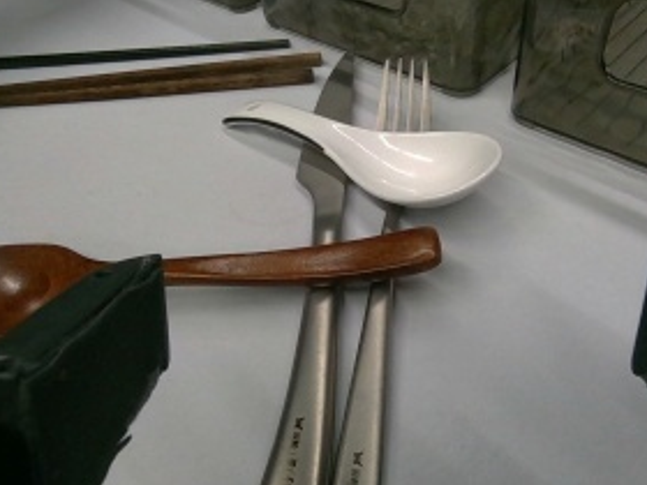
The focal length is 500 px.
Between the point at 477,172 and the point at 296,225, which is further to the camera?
the point at 296,225

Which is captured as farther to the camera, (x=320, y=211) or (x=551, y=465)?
(x=320, y=211)

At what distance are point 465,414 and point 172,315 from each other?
96mm

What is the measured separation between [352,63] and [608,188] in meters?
0.134

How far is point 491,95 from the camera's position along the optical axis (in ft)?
0.729

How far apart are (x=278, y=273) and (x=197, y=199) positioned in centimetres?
6.6

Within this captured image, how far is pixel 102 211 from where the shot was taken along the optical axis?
20.8 cm

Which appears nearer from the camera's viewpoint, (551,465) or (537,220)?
(551,465)

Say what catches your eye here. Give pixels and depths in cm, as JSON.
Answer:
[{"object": "brown wooden spoon", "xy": [216, 269], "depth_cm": 15.9}]

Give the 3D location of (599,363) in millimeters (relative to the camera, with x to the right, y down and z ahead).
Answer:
(75, 33, 133)

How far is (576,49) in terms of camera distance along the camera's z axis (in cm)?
17.1

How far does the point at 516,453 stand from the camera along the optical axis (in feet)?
0.399

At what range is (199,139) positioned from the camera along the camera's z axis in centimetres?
23.2

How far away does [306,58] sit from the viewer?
0.846 ft

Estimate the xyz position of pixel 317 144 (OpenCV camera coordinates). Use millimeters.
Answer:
(-2, -38, 196)

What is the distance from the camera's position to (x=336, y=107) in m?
0.223

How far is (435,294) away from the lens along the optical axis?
0.157m
